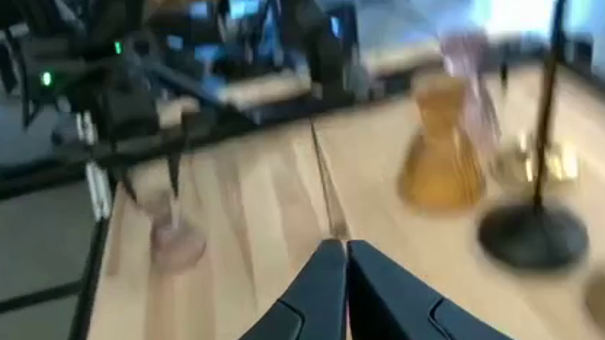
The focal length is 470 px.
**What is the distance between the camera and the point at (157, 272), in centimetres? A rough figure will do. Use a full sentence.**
The point at (157, 272) is at a depth of 56 cm.

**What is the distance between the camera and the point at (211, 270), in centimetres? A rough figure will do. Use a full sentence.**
The point at (211, 270) is at a depth of 55 cm.

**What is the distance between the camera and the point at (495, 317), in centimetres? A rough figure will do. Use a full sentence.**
The point at (495, 317) is at a depth of 27 cm.

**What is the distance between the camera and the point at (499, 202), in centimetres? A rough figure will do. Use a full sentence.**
The point at (499, 202) is at a depth of 34 cm.

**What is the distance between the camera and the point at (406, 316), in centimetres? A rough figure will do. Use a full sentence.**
The point at (406, 316) is at a depth of 7 cm.

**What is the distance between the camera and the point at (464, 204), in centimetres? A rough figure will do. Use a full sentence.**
The point at (464, 204) is at a depth of 35 cm.

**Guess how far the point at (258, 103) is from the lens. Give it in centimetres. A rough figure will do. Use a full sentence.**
Relative to the camera, the point at (258, 103) sits at a depth of 80 cm.

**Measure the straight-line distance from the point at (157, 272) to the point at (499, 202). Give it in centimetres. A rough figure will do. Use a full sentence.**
Between the point at (157, 272) and the point at (499, 202), the distance is 40 cm.

